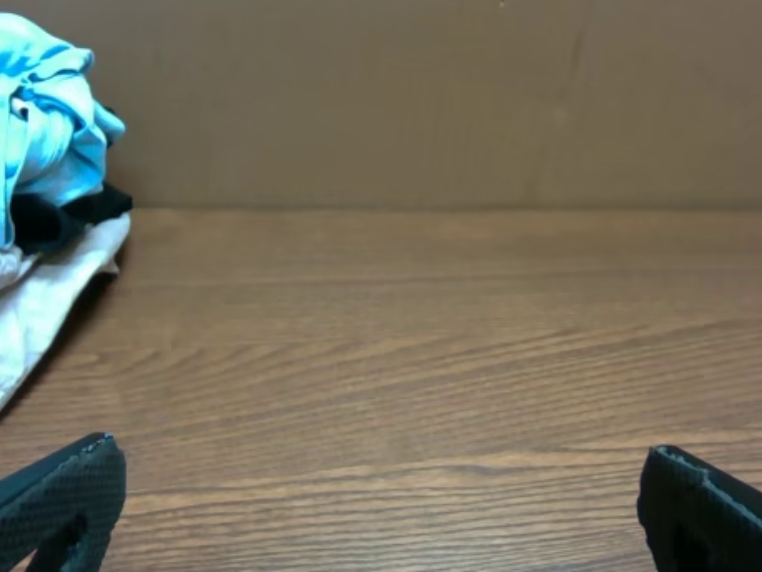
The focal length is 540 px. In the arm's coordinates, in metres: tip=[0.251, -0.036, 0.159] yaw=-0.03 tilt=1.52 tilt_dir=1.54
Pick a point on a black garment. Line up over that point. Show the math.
Black garment: pixel (49, 225)
Spot straight below the gripper: below the image
Error right in the image ≈ -0.203 m
Error up in the image ≈ 0.240 m
Image right, in the arm's axes = (cos(yaw), sin(yaw)) = (cos(-0.03), sin(-0.03)) = (1.000, -0.030)
Image up, in the arm's axes = (-sin(yaw), cos(yaw)) = (0.030, 1.000)
Move = error right * image right + error up * image up = -0.203 * (1.000, -0.030) + 0.240 * (0.030, 1.000) = (-0.196, 0.246) m
New position = tip + move = (0.251, -0.036) + (-0.196, 0.246) = (0.055, 0.210) m
Distance to move = sqrt((-0.196)^2 + 0.246^2) = 0.315 m
Lined up before the move (within 0.02 m)? 0.315 >= 0.02, so no
